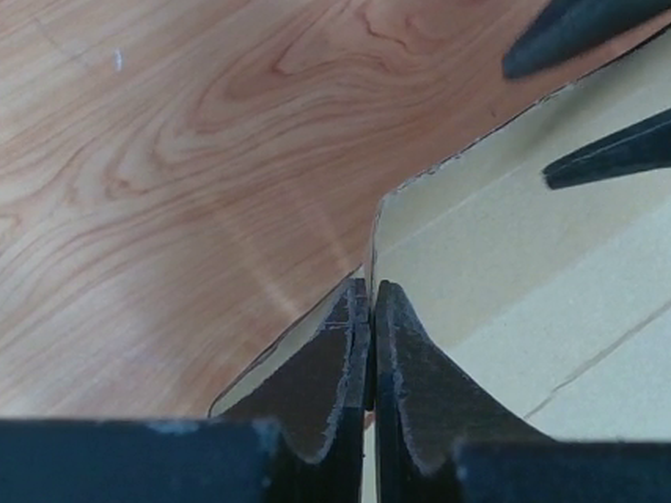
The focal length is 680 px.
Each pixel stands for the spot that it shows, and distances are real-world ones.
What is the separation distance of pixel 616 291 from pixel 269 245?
14.7 centimetres

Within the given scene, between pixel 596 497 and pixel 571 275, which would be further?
pixel 571 275

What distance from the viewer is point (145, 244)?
0.252 meters

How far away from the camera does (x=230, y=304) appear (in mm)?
258

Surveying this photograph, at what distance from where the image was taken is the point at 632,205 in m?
0.278

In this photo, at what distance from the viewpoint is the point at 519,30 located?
0.901 feet

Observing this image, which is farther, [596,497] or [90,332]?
[90,332]

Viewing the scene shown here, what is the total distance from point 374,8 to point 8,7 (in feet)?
0.435

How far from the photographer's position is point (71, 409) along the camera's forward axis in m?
0.249

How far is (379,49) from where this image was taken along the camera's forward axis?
0.264 m

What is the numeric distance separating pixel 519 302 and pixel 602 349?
45 mm

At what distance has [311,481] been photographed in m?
0.043

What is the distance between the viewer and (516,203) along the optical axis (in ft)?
0.855

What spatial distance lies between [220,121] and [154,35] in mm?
39

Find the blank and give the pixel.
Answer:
[643, 290]

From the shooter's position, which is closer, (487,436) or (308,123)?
(487,436)

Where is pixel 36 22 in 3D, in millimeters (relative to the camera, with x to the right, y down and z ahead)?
(-105, -81, 242)

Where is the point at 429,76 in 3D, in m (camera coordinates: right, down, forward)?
(0.038, -0.071, 0.268)
